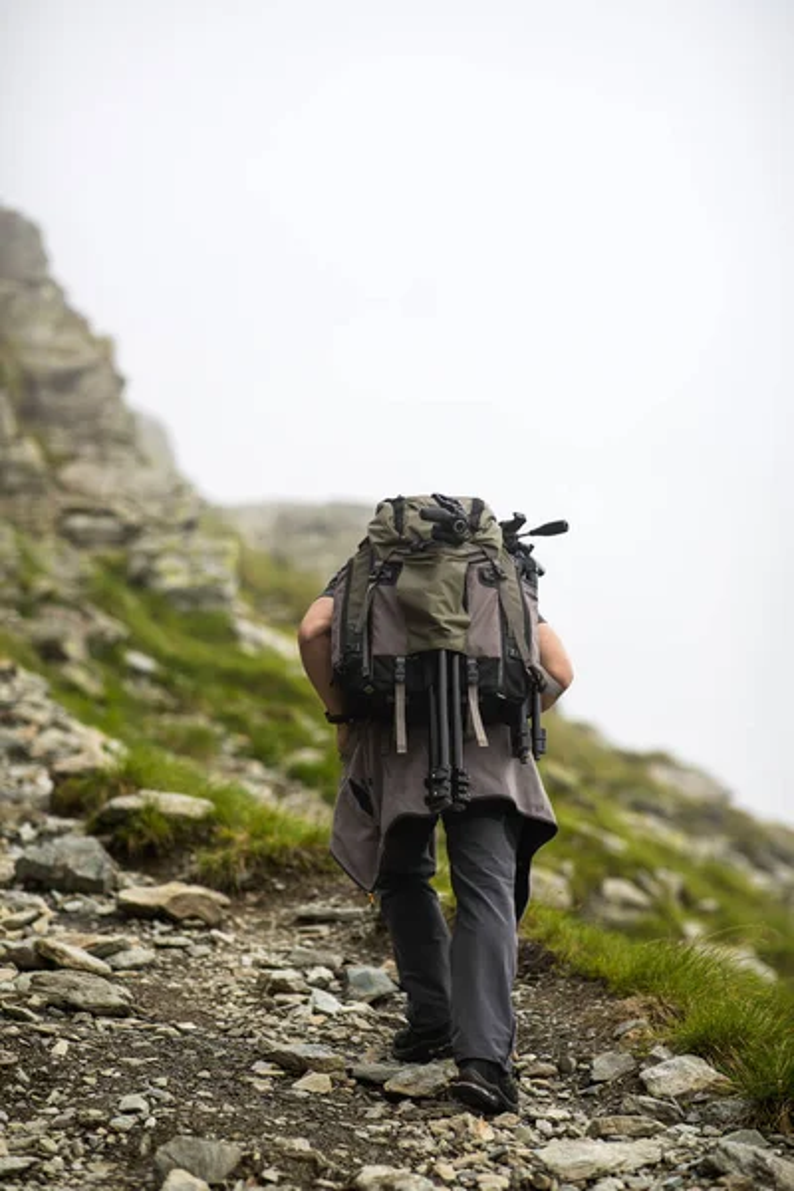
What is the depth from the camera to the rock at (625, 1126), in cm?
477.0
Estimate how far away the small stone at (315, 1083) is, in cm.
514.5
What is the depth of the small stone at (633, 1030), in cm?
599.2
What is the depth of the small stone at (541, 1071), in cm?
564.5
